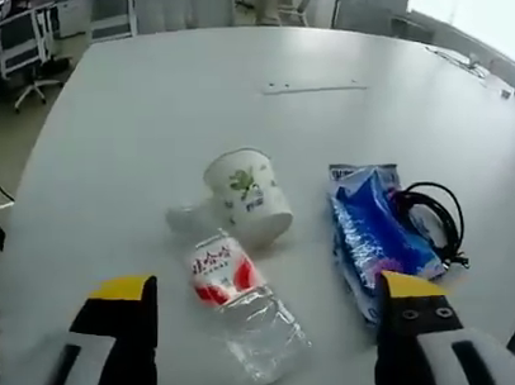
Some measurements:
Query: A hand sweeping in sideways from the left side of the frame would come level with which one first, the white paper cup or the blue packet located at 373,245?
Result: the white paper cup
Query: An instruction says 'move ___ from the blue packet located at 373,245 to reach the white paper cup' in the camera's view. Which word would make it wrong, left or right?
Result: right
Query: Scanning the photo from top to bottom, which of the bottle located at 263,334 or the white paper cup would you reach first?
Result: the white paper cup
